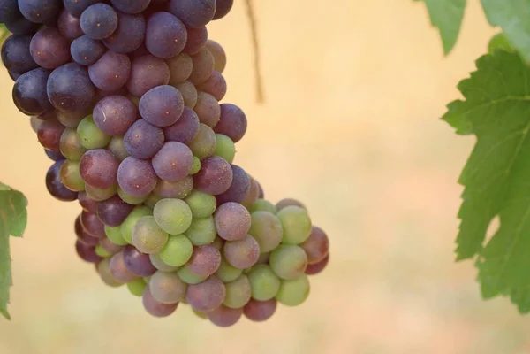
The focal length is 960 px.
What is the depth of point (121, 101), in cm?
30.2
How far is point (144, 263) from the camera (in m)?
0.330
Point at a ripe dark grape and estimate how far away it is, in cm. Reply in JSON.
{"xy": [70, 88], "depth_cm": 29.6}
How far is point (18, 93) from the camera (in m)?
0.304
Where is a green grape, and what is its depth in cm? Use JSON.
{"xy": [266, 230], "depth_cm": 33.7}
